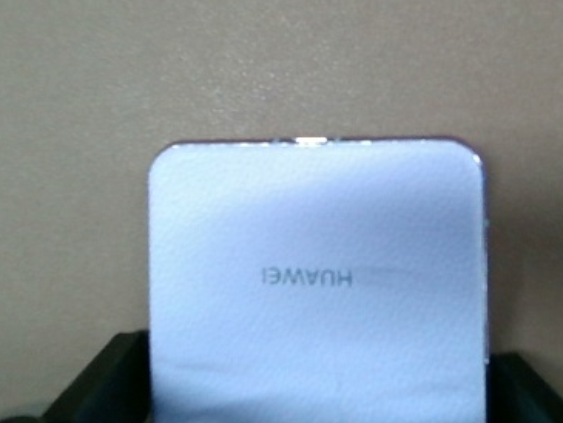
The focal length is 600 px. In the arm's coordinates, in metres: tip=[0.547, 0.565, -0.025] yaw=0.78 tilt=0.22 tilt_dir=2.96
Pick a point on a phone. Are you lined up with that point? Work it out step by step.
Phone: at (318, 272)
Spot straight below the gripper: (328, 352)
Offset right in the image ≈ 0.005 m
Offset up in the image ≈ 0.028 m
Image right, in the arm's axes = (cos(yaw), sin(yaw)) = (cos(0.78), sin(0.78)) = (0.711, 0.703)
Image up, in the arm's axes = (-sin(yaw), cos(yaw)) = (-0.703, 0.711)
Move = offset right × image right + offset up × image up = 0.005 × (0.711, 0.703) + 0.028 × (-0.703, 0.711) = (-0.016, 0.023) m
Goal = tip + move = (0.547, 0.565) + (-0.016, 0.023) = (0.531, 0.588) m
Distance to move = √((-0.016)² + 0.023²) = 0.028 m
Lined up (within 0.02 m)? 0.028 ≥ 0.02, so no
